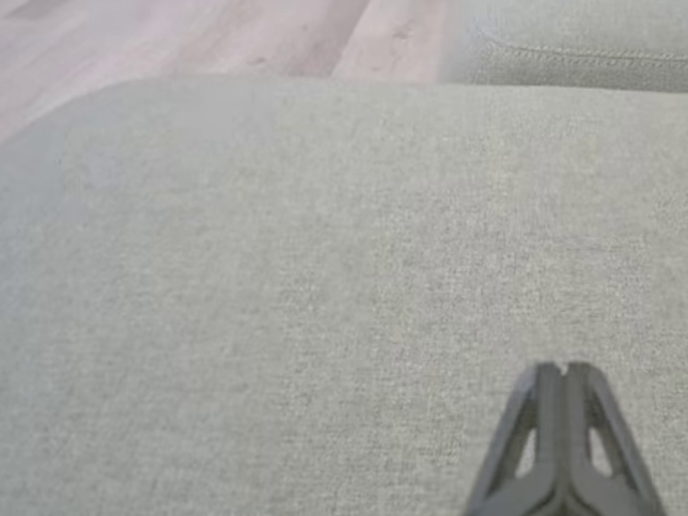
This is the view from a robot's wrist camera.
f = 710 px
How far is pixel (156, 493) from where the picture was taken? 9 inches
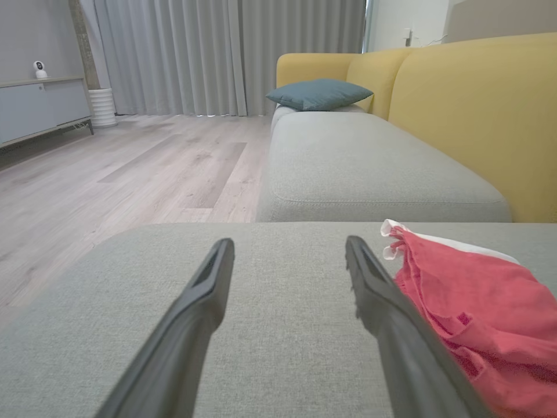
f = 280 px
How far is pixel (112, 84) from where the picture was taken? 140 inches
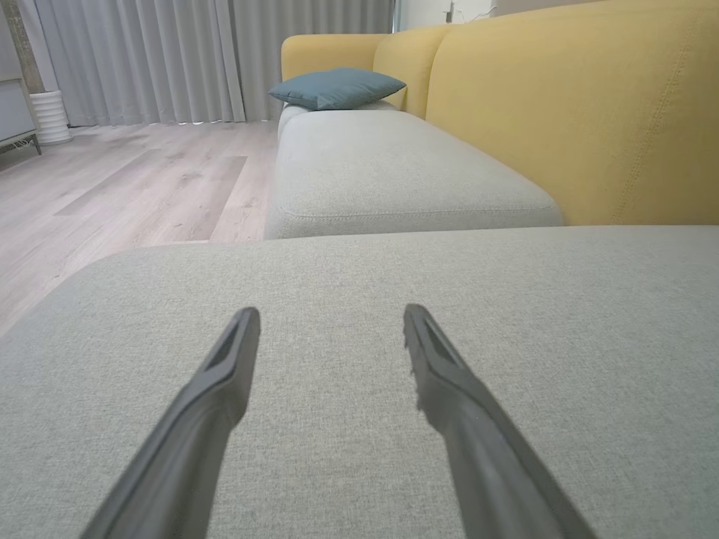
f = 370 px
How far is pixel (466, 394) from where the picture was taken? 3 inches
